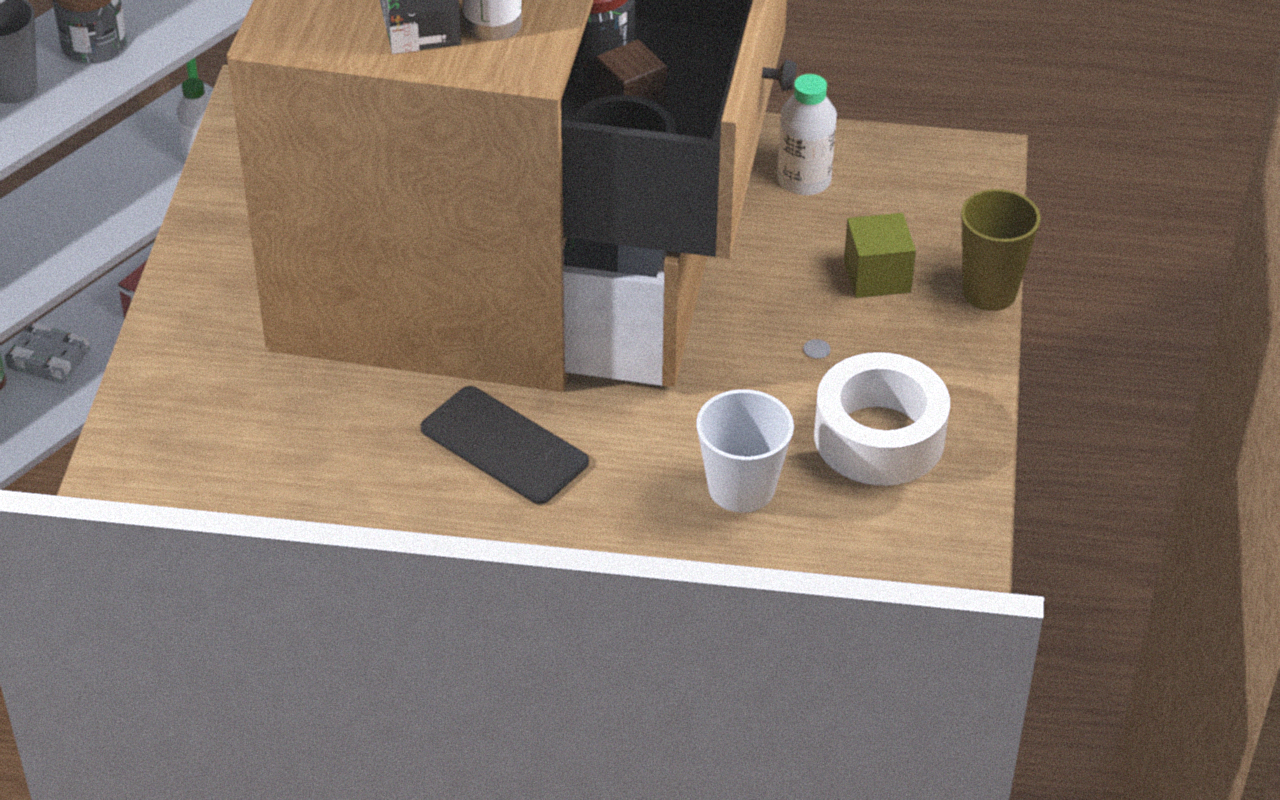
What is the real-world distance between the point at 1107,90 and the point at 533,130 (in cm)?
217.6

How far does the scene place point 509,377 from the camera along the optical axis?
2320mm

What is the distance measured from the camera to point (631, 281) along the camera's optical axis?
2232 mm

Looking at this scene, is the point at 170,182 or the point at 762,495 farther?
the point at 170,182

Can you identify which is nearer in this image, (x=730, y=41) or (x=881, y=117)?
(x=730, y=41)

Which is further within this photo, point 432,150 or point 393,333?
point 393,333

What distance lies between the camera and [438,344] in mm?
2307

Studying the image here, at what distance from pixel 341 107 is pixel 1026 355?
1755mm

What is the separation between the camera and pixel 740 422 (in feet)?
7.32

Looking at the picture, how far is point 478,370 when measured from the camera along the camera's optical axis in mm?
2321

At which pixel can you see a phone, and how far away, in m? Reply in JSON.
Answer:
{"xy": [505, 444], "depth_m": 2.265}

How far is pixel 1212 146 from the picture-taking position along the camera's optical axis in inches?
157.91

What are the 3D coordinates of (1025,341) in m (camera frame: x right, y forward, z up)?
(0.550, 3.705, 0.083)

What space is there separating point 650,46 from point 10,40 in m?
1.14

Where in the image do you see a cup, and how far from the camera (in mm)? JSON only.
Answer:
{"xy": [996, 246], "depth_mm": 2329}

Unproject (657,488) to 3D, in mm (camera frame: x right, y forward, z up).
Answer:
(15, 2241, -76)

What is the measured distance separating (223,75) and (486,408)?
1.824ft

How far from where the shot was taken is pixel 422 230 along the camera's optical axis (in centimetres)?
221.2

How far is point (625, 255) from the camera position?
7.972 feet
